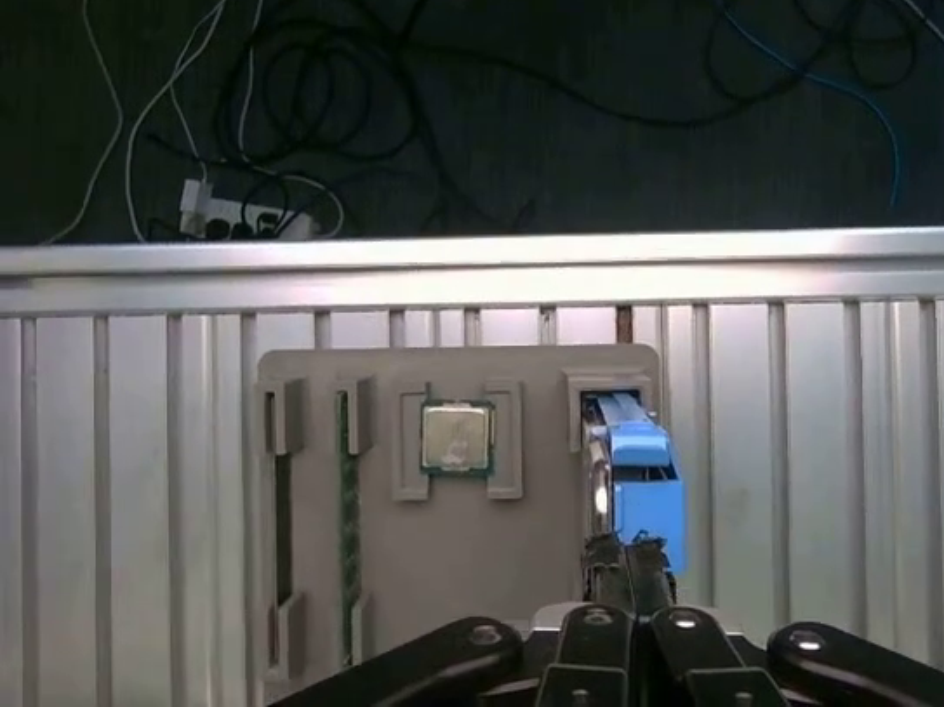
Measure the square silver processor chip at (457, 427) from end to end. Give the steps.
Actual span ≈ 3.5 cm
Edge pixels: (457, 402), (457, 473)
Apparent span = 473 - 402 = 71 px
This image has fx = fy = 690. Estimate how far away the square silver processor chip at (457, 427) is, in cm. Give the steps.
Distance = focal length * actual span / apparent span = 690 * 3.5 / 71 = 34.0 cm
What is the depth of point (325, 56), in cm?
117.8
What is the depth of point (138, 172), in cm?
119.8
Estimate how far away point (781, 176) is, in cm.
115.4
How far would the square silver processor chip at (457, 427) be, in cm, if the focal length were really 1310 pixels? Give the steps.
Distance = focal length * actual span / apparent span = 1310 * 3.5 / 71 = 64.6 cm
